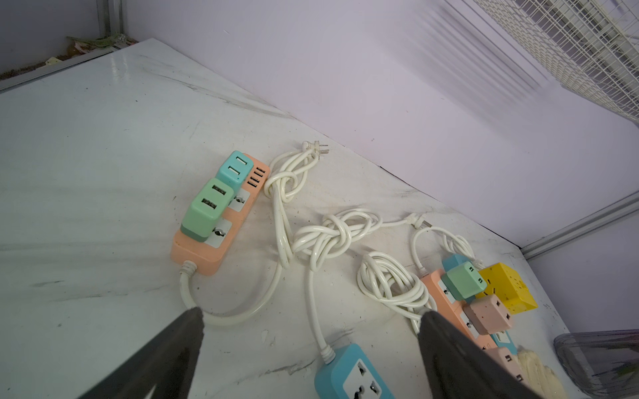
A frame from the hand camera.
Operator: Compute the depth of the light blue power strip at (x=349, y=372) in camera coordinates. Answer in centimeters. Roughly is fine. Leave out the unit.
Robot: 22
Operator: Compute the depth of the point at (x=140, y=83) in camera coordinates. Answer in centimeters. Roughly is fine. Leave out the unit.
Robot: 35
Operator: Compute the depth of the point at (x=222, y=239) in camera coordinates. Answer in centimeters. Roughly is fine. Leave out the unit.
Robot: 23
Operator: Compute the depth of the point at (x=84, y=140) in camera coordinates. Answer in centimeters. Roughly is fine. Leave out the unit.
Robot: 26
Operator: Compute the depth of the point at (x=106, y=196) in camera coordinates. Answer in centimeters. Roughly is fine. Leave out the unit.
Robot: 23
